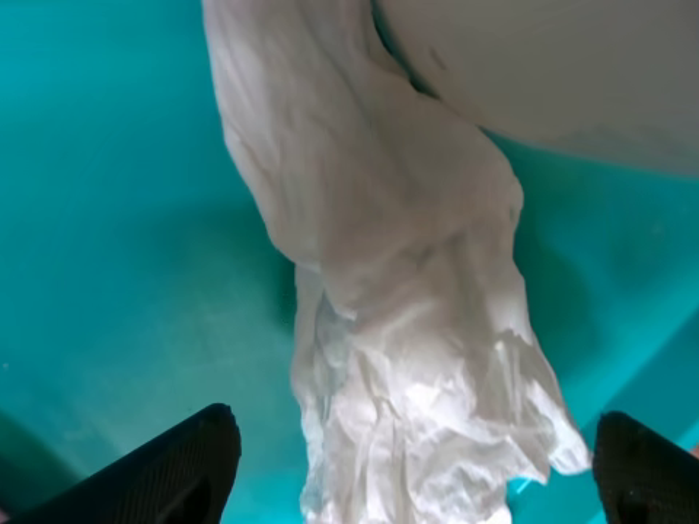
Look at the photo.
[INFO] distance, fingertips to the teal tray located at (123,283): 7.4 centimeters
